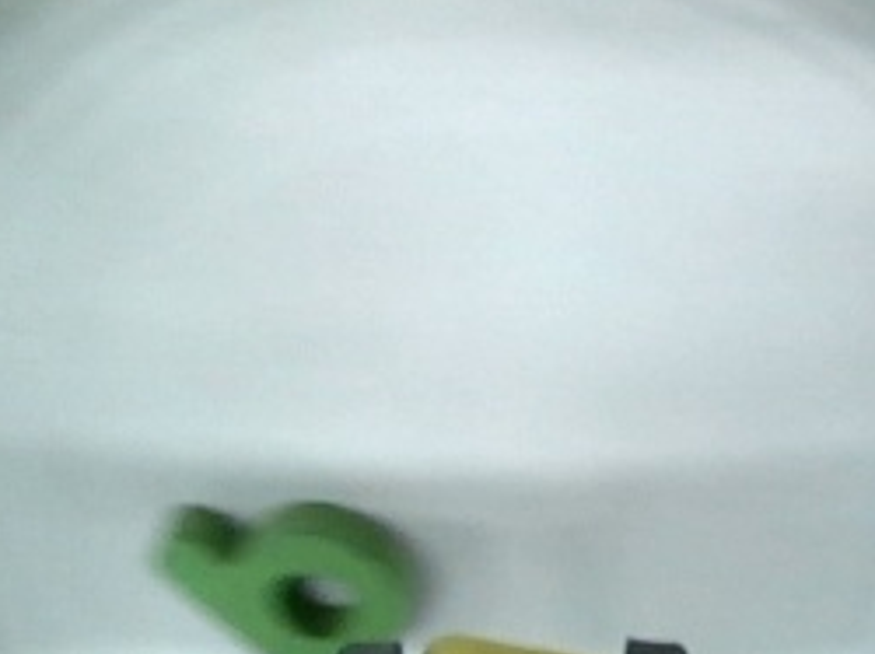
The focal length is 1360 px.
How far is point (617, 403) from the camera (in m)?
0.18
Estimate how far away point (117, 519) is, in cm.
18.8
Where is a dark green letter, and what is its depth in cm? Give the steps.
Pixel: (295, 571)
Opposite edges: (240, 637), (340, 507)
Size in the image = √((340 − 240)² + (637 − 507)²) = 164 px
Actual size ≈ 2.4 cm
Distance from the camera = focal length × actual size ÷ size in the image = 1360 × 2.4 ÷ 164 = 19.9 cm
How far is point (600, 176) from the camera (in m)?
0.17
